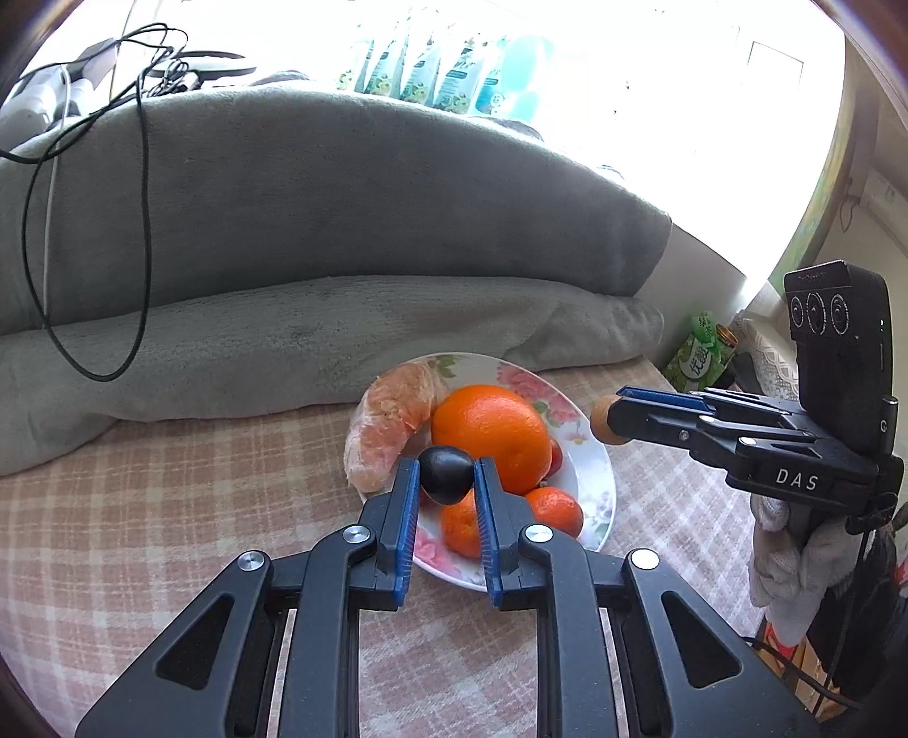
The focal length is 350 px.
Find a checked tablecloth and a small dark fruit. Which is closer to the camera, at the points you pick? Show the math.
Checked tablecloth: at (171, 511), depth: about 14.6 cm
Small dark fruit: at (447, 481), depth: about 12.0 cm
Comparison: 12.0 < 14.6
Closer: small dark fruit
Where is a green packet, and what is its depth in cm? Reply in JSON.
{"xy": [701, 352], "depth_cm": 60.9}
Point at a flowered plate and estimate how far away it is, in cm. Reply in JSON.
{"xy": [591, 455], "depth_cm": 24.1}
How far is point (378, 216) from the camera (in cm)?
21.4
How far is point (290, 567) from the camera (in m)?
0.070
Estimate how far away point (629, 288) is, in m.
0.405
